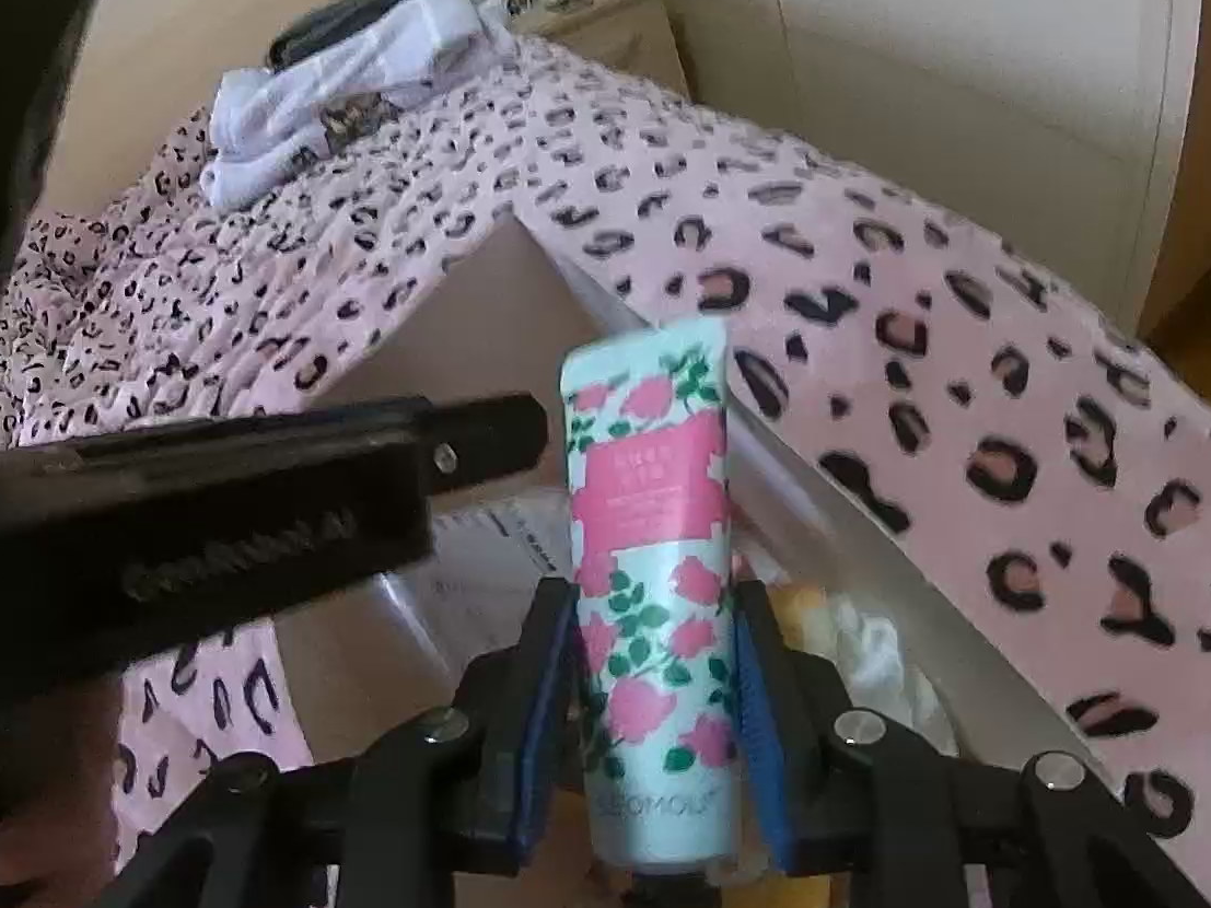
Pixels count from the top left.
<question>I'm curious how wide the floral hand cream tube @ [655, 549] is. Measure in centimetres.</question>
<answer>2.6 centimetres</answer>
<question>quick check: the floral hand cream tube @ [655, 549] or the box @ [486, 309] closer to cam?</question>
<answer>The floral hand cream tube</answer>
